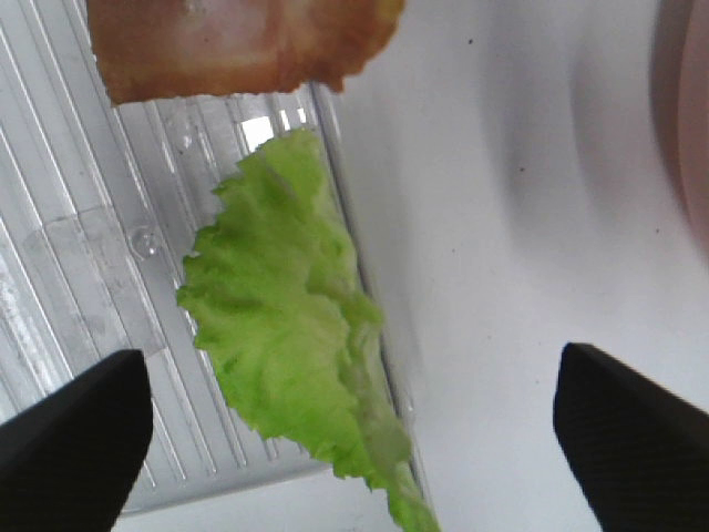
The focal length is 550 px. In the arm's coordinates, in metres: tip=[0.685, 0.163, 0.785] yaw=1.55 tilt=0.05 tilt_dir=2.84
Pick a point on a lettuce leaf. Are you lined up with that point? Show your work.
Lettuce leaf: at (295, 334)
Going straight down, the gripper lands at: (346, 288)
Gap right in the picture ≈ -0.016 m
Gap up in the picture ≈ -0.010 m
Picture right, in the arm's axes = (cos(yaw), sin(yaw)) = (cos(1.55), sin(1.55)) = (0.021, 1.000)
Picture up, in the arm's axes = (-sin(yaw), cos(yaw)) = (-1.000, 0.021)
Move = gap right × picture right + gap up × picture up = -0.016 × (0.021, 1.000) + (-0.010) × (-1.000, 0.021) = (0.010, -0.016) m
Goal = tip + move = (0.685, 0.163) + (0.010, -0.016) = (0.695, 0.147) m
Distance to move = √(0.010² + (-0.016)²) = 0.019 m
Lined up (within 0.02 m)? 0.019 < 0.02, so yes
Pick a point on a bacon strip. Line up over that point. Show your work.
Bacon strip: at (233, 43)
Going straight down, the gripper lands at: (346, 288)
Gap right in the picture ≈ -0.031 m
Gap up in the picture ≈ 0.071 m
Picture right, in the arm's axes = (cos(yaw), sin(yaw)) = (cos(1.55), sin(1.55)) = (0.021, 1.000)
Picture up, in the arm's axes = (-sin(yaw), cos(yaw)) = (-1.000, 0.021)
Move = gap right × picture right + gap up × picture up = -0.031 × (0.021, 1.000) + 0.071 × (-1.000, 0.021) = (-0.072, -0.030) m
Goal = tip + move = (0.685, 0.163) + (-0.072, -0.030) = (0.613, 0.133) m
Distance to move = √((-0.072)² + (-0.030)²) = 0.078 m
Lined up to begin with (within 0.02 m)? 0.078 ≥ 0.02, so no
